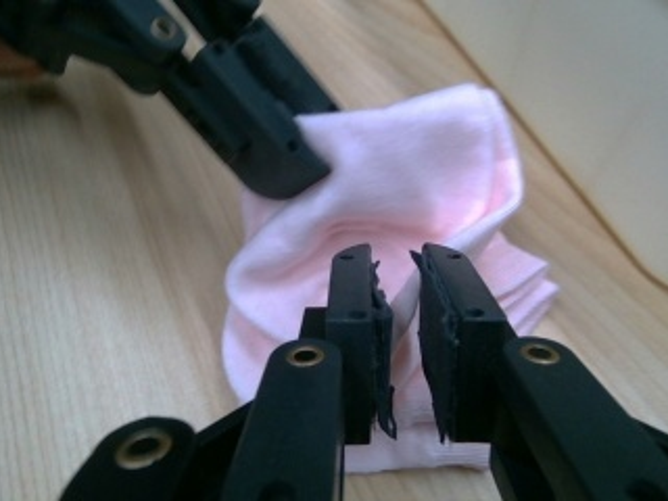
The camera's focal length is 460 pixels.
depth at the spot at pixel x=483, y=101: 103mm
the spot at pixel x=593, y=78 distance to camera: 143mm
the spot at pixel x=46, y=335 or the spot at pixel x=410, y=454 in front: The spot at pixel x=410, y=454
